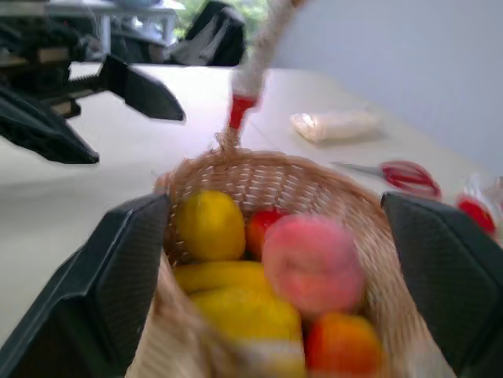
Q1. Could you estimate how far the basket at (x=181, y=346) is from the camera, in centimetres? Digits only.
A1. 12.9

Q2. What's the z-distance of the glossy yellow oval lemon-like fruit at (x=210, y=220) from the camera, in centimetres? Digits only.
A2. 22.8

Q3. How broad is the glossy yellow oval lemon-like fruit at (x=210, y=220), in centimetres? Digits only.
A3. 5.2

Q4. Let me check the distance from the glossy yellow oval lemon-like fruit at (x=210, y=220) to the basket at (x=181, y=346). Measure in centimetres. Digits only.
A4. 10.8

